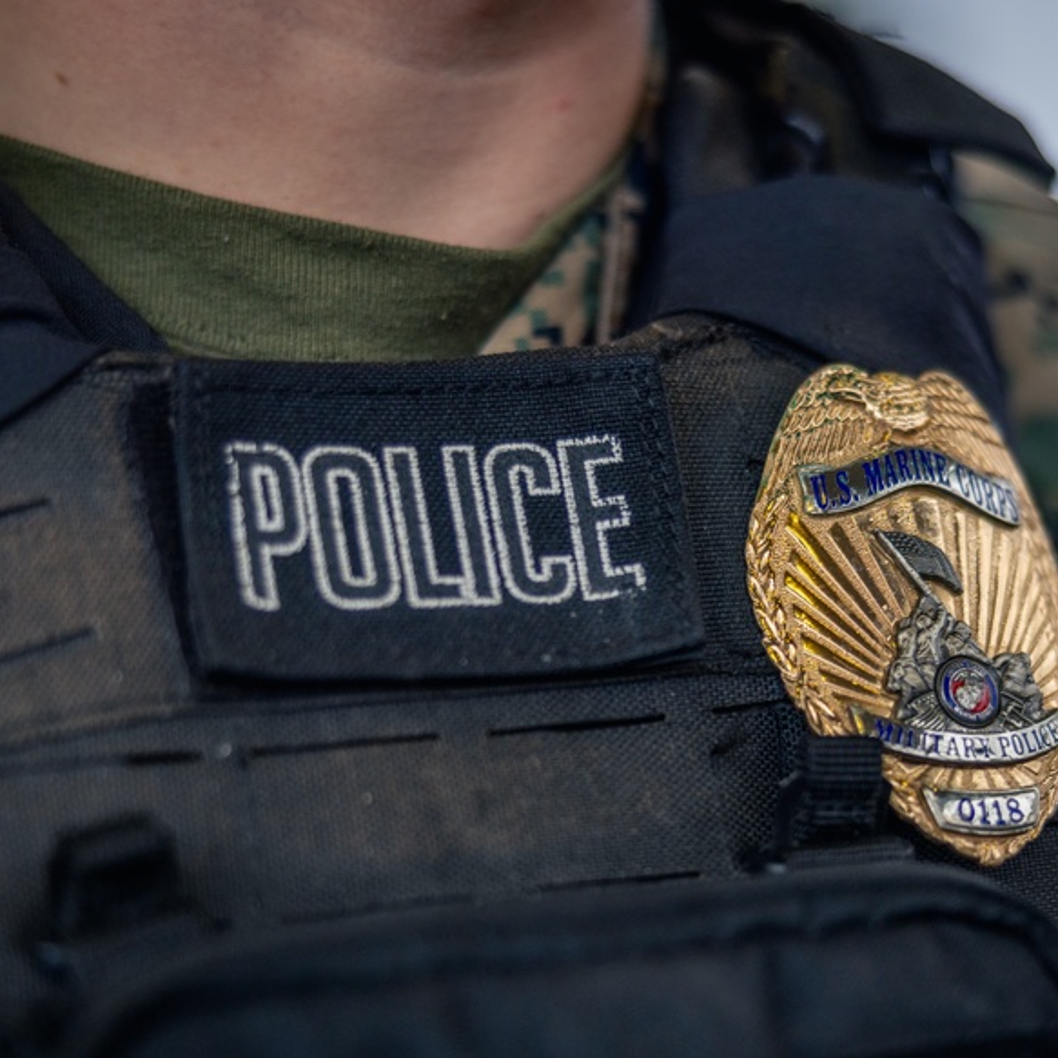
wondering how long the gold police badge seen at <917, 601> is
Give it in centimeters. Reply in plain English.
At its longest, the gold police badge seen at <917, 601> measures roughly 8.0 centimetres.
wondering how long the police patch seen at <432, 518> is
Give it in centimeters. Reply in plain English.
At its longest, the police patch seen at <432, 518> measures roughly 7.4 centimetres.
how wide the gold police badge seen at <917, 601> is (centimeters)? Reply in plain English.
The span of the gold police badge seen at <917, 601> from edge to edge is 4.6 centimetres.
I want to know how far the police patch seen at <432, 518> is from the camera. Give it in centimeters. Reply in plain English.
The police patch seen at <432, 518> appears at a camera distance of 38.6 centimetres.
